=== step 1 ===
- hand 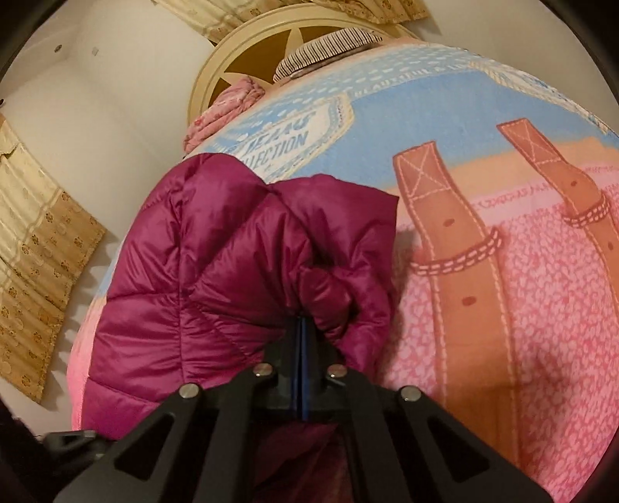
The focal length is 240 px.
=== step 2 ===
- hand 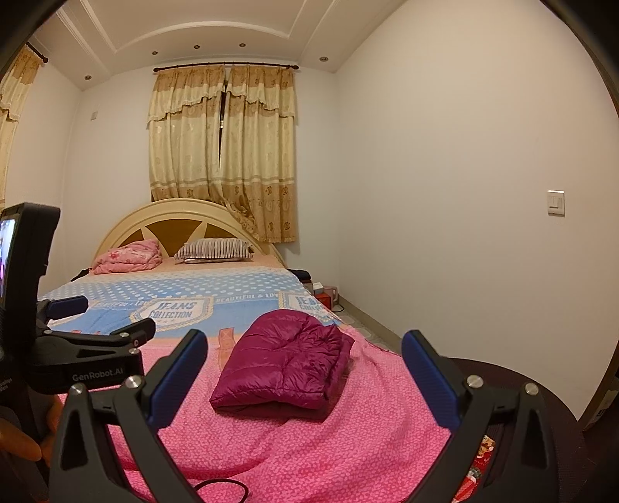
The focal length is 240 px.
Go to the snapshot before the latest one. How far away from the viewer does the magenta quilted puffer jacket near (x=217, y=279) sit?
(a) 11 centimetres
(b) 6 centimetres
(a)
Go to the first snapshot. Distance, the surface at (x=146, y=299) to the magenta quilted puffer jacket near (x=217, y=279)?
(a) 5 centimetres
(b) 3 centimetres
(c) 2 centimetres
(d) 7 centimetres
(a)
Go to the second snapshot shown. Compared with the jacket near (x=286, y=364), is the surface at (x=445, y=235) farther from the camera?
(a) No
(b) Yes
(b)
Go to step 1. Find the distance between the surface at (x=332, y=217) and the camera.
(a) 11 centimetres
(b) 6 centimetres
(a)
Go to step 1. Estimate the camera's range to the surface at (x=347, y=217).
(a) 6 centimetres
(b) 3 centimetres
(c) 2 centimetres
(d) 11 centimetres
(d)
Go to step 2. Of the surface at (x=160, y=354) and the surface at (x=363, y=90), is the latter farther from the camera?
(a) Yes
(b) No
(a)
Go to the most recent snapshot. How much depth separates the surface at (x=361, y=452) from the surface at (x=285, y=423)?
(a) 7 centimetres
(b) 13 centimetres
(a)
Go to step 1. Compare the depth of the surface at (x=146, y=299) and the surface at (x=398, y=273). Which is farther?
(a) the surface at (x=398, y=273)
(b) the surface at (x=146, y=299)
(a)
